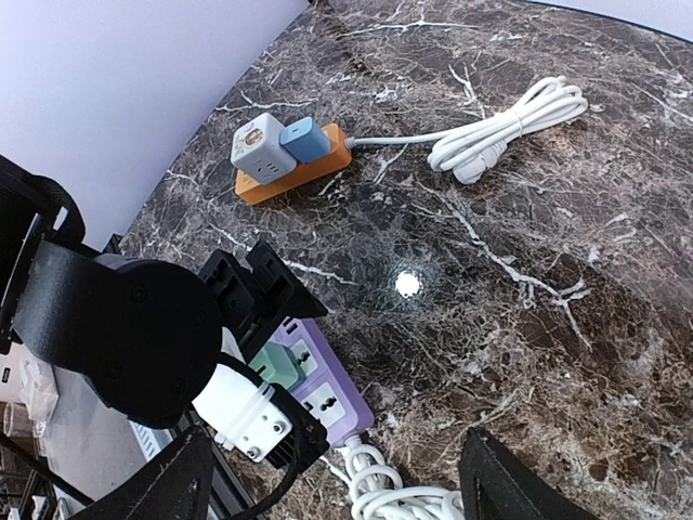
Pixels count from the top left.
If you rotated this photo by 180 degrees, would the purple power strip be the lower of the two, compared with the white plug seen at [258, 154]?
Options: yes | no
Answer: no
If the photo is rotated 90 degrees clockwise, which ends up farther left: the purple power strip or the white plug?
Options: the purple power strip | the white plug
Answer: the purple power strip
